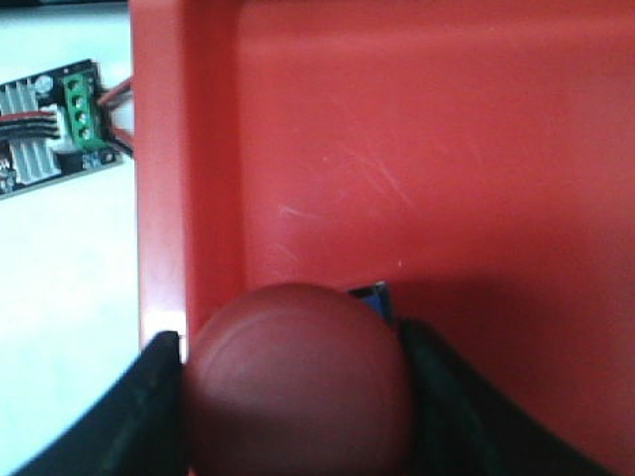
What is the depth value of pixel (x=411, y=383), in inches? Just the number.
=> 3.9
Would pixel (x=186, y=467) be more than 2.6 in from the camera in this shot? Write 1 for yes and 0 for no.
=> 1
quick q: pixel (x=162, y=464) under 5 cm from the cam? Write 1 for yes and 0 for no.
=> 0
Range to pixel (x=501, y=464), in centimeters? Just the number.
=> 7.6
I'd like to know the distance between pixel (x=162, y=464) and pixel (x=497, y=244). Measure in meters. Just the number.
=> 0.129
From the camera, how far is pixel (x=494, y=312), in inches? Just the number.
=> 7.5
